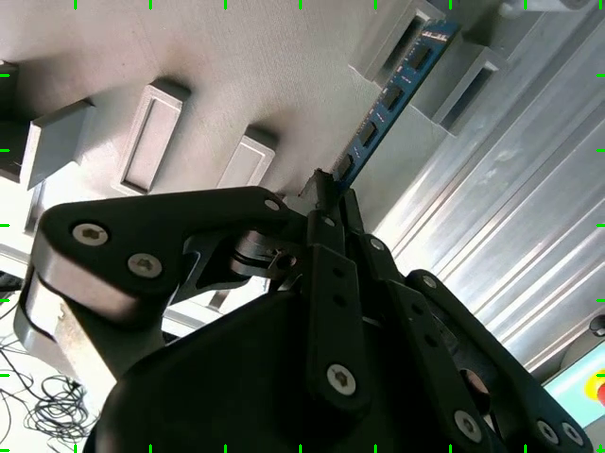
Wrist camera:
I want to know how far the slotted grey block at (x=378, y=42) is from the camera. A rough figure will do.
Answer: 15cm.
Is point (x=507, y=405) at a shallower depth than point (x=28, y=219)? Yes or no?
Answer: Yes.
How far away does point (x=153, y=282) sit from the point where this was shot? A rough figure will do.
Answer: 7cm.
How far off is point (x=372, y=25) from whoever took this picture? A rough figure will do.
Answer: 16cm.
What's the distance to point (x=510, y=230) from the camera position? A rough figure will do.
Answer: 23cm.
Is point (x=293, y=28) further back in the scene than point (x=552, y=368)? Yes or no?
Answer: No.
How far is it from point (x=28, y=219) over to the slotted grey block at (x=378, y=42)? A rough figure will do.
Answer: 21cm.
